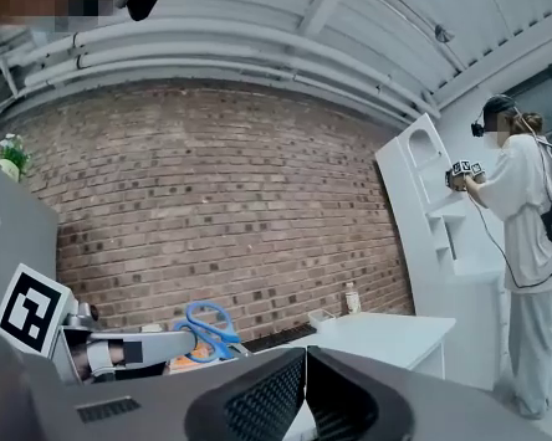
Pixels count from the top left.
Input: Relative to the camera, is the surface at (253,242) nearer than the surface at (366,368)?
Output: No.
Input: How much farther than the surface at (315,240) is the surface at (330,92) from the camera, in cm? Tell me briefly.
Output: Depth difference is 52.5 cm.
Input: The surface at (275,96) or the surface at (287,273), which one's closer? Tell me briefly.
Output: Closer: the surface at (287,273)
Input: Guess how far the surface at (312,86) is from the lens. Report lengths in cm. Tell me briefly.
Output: About 148.8 cm.
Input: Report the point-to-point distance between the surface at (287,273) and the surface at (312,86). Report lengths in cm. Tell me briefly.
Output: Best guess: 156.3 cm.
